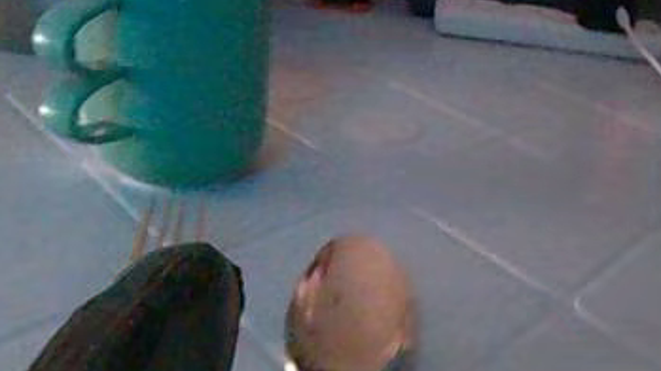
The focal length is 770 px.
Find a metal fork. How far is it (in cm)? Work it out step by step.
Position in the image: (163, 228)
Opposite edges: (136, 230), (204, 211)
Apparent span = sqrt((204 - 136)**2 + (230 - 211)**2) = 71 px
Actual span ~ 2.7 cm
Distance from the camera = focal length * actual span / apparent span = 770 * 2.7 / 71 = 29.3 cm
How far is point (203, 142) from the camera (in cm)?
30.7
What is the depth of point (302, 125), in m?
0.40
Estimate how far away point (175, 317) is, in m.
0.08
